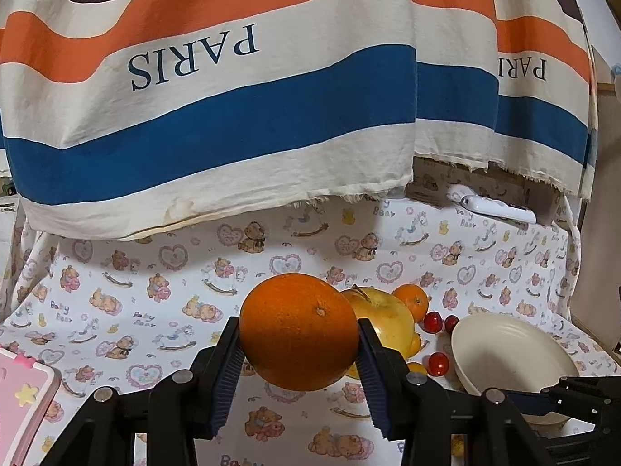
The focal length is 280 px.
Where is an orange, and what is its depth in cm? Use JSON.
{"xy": [298, 329], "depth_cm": 9.6}
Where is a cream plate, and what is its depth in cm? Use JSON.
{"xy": [500, 351], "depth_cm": 25.9}
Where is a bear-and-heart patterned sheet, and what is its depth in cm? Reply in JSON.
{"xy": [117, 314], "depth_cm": 28.6}
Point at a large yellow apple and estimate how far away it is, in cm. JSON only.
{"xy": [392, 320], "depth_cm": 22.0}
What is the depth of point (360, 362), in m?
0.103
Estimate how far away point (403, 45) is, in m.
0.157
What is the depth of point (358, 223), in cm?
30.6
